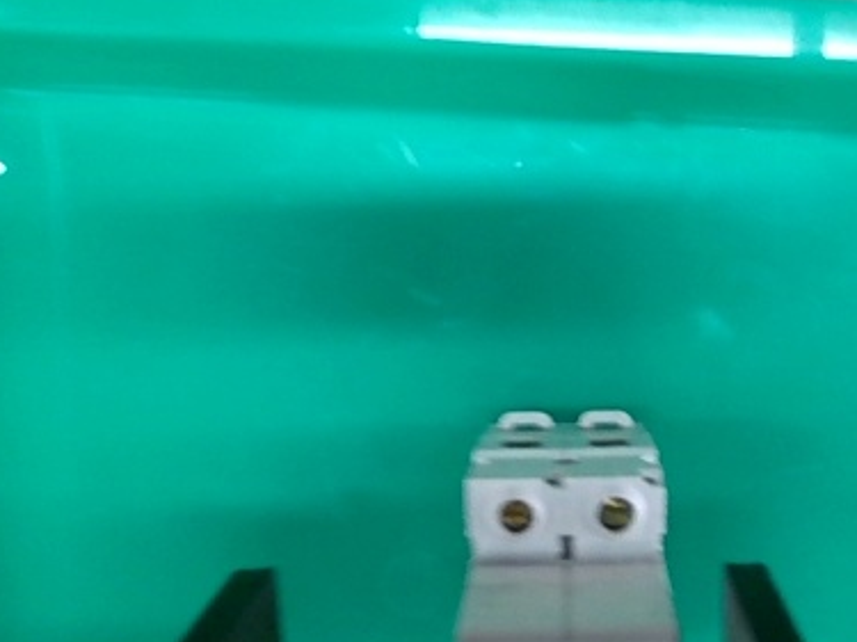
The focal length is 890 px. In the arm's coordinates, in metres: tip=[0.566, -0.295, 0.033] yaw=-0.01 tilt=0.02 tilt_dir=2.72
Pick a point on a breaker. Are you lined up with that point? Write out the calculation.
Breaker: pixel (565, 627)
Going straight down, the gripper lands at: (500, 592)
Gap right in the picture ≈ 0.012 m
Gap up in the picture ≈ 0.003 m
Picture right, in the arm's axes = (cos(yaw), sin(yaw)) = (cos(-0.01), sin(-0.01)) = (1.000, -0.010)
Picture up, in the arm's axes = (-sin(yaw), cos(yaw)) = (0.010, 1.000)
Move = gap right · picture right + gap up · picture up = 0.012 · (1.000, -0.010) + 0.003 · (0.010, 1.000) = (0.012, 0.003) m
Goal = tip + move = (0.566, -0.295) + (0.012, 0.003) = (0.578, -0.292) m
Distance to move = √(0.012² + 0.003²) = 0.012 m
Lined up (within 0.02 m)? 0.012 < 0.02, so yes
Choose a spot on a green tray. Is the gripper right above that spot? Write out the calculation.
Green tray: pixel (199, 250)
Going straight down, the gripper lands at: (500, 592)
Gap right in the picture ≈ -0.071 m
Gap up in the picture ≈ 0.060 m
Picture right, in the arm's axes = (cos(yaw), sin(yaw)) = (cos(-0.01), sin(-0.01)) = (1.000, -0.010)
Picture up, in the arm's axes = (-sin(yaw), cos(yaw)) = (0.010, 1.000)
Move = gap right · picture right + gap up · picture up = -0.071 · (1.000, -0.010) + 0.060 · (0.010, 1.000) = (-0.070, 0.061) m
Goal = tip + move = (0.566, -0.295) + (-0.070, 0.061) = (0.496, -0.234) m
Distance to move = √((-0.070)² + 0.061²) = 0.093 m
Lined up (within 0.02 m)? 0.093 ≥ 0.02, so no
